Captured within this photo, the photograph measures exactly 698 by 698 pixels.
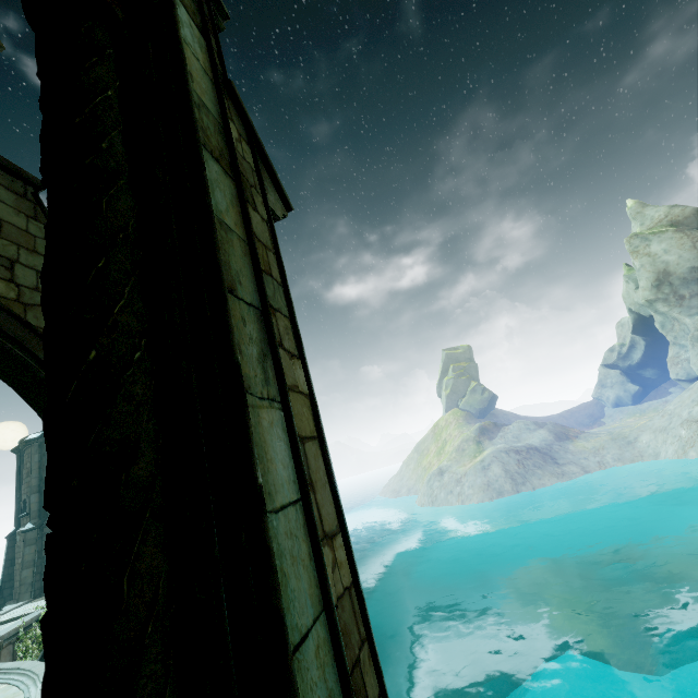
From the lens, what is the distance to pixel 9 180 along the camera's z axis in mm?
5117

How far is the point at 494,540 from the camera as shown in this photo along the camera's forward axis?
3278 cm

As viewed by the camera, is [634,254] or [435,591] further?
[634,254]

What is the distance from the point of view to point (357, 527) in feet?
214

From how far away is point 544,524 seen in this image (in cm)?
3119

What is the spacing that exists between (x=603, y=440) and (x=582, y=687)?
126ft

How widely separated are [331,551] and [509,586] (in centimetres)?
3483

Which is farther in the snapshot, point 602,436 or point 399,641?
point 602,436

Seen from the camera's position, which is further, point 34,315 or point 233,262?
point 34,315

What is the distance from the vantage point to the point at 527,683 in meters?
13.1

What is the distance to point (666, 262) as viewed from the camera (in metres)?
46.2

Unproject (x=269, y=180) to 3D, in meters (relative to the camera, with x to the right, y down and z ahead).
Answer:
(-0.76, -1.62, 3.36)

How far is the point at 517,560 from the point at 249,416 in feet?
122

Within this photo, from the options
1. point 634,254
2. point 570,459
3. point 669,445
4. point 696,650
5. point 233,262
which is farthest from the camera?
point 634,254

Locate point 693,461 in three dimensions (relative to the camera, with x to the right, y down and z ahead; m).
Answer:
(30.50, 10.01, 30.94)

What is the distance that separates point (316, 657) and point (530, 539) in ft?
121

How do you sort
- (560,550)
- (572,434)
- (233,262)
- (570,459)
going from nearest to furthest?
(233,262) → (560,550) → (570,459) → (572,434)

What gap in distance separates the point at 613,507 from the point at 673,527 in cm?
492

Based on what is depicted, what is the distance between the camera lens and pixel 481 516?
3609 cm

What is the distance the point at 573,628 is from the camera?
23.2 metres

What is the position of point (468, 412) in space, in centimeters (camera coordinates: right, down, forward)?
(2273, 1215, 6644)

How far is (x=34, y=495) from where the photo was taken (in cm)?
2206

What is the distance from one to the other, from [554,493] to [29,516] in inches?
1688
